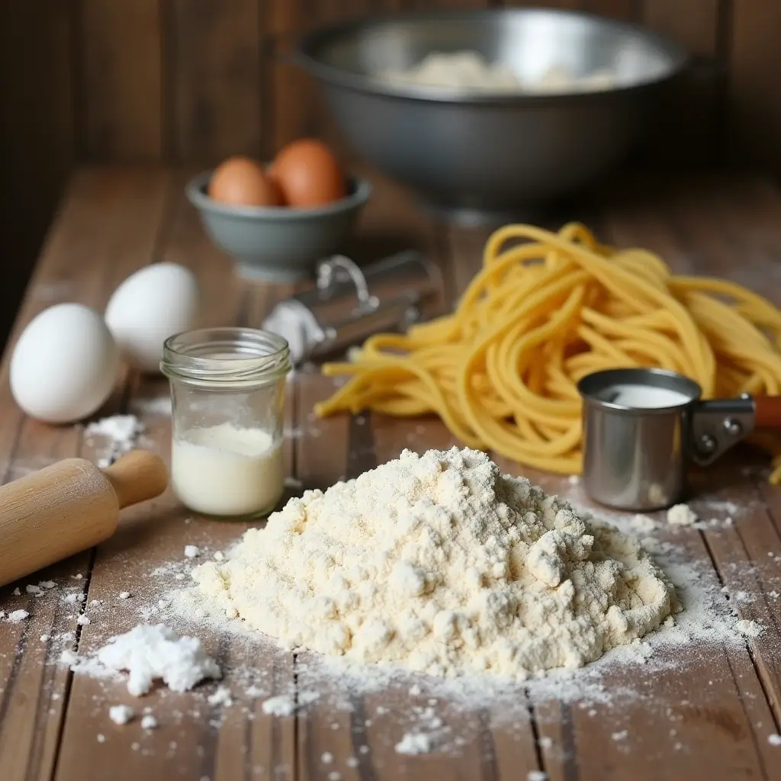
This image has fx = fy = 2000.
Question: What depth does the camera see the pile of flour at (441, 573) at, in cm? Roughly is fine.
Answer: ~81 cm.

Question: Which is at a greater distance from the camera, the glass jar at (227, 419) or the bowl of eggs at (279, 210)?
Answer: The bowl of eggs.

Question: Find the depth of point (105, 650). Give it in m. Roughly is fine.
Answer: ~0.80 m.

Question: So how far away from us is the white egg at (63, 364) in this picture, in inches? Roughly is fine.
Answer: ~39 in.

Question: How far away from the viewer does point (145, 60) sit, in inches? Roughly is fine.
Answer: ~56 in.

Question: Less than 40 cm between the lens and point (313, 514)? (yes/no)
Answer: No.

